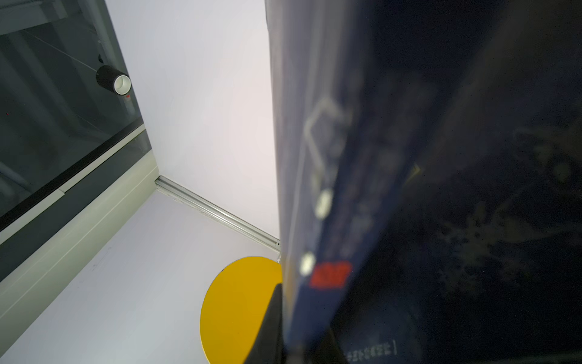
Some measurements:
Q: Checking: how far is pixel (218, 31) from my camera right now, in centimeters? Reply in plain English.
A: The z-distance from the camera to pixel (218, 31) is 34.5 cm.
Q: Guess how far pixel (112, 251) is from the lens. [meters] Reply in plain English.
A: The camera sees pixel (112, 251) at a depth of 0.655 m.
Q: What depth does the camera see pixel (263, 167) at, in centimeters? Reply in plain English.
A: Pixel (263, 167) is at a depth of 54.2 cm.
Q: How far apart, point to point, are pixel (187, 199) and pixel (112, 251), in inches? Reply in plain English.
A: As the crow flies, pixel (187, 199) to pixel (112, 251) is 10.2 in.
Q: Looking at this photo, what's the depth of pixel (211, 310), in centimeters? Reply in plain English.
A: From the lens, pixel (211, 310) is about 37.7 cm away.
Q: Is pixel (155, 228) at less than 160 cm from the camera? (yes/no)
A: Yes.
